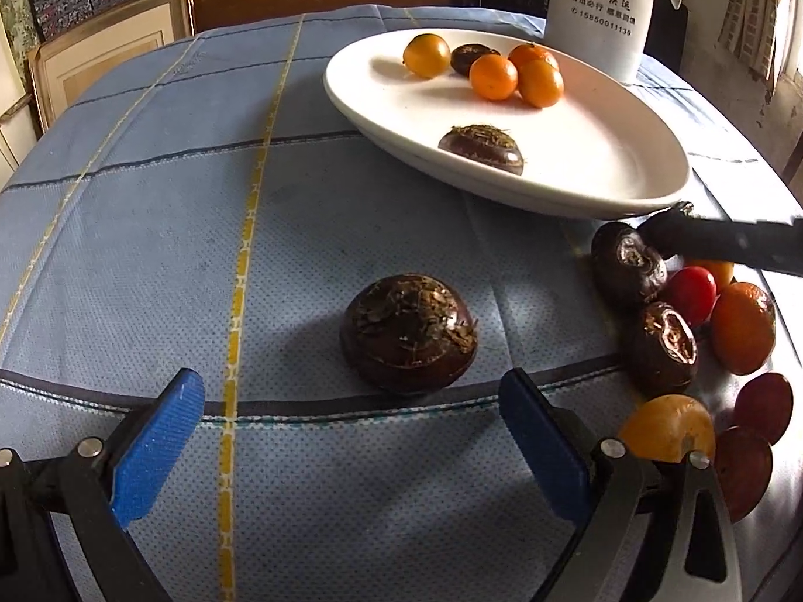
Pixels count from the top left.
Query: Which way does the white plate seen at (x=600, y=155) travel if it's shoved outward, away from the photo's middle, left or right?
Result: Right
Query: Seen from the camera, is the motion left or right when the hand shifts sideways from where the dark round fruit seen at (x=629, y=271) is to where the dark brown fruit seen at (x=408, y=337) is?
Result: Left
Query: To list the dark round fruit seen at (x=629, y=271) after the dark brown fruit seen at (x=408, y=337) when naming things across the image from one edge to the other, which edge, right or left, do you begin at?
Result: Left
